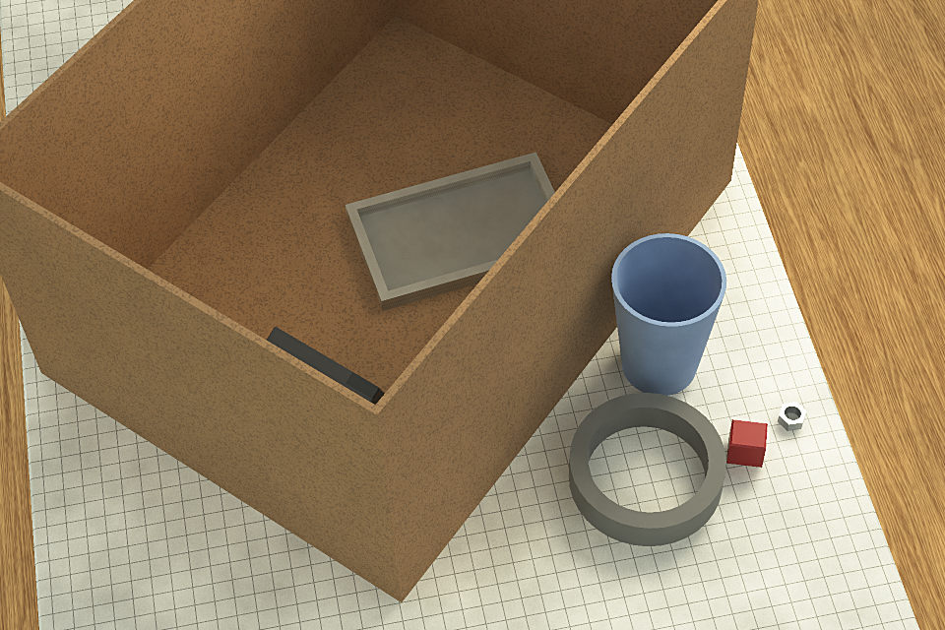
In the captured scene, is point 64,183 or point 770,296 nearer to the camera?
point 64,183

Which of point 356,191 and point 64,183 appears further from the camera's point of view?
point 356,191

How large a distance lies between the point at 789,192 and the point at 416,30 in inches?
34.33

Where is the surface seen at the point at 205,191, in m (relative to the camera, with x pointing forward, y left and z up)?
(1.250, 0.188, 0.087)

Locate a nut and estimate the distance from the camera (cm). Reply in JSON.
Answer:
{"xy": [793, 409], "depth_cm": 115.5}

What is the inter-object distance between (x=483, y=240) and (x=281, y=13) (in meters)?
0.210

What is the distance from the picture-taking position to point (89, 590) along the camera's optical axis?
3.600ft

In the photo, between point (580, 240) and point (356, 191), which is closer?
point (580, 240)

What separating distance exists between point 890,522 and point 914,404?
0.500 feet

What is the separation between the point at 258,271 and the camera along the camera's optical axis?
1.230 metres

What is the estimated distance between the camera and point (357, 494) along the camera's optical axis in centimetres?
100.2

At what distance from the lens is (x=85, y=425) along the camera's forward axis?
1.166 m

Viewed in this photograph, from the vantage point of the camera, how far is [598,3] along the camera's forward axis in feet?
3.972

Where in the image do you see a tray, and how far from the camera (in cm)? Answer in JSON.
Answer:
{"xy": [446, 228], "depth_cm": 124.4}

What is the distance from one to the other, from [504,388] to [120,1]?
52.7 centimetres

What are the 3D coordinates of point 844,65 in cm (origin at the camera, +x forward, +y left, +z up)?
(223.1, -46.8, 31.4)

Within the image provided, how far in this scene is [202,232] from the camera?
125.1 centimetres

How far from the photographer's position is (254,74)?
1231 millimetres

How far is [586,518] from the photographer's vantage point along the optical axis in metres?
1.115
